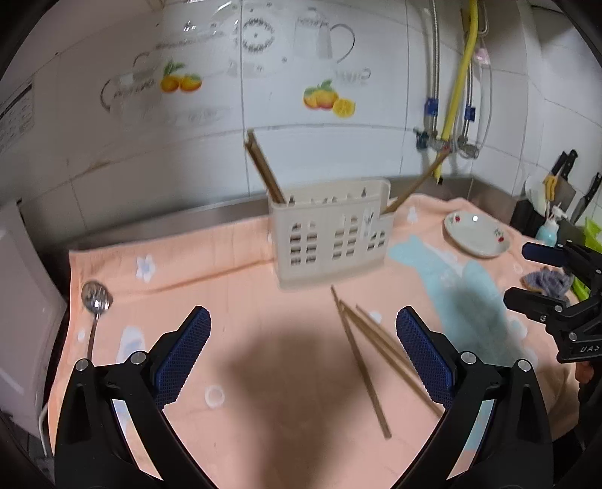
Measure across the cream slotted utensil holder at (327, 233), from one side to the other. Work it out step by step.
Physical size ≈ 14.5 cm
Opposite edges: (326, 182), (339, 275)
Apparent size = sqrt((339 - 326)^2 + (275 - 182)^2) = 94 px
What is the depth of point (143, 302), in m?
0.314
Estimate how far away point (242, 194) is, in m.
0.381
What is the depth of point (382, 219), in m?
0.333
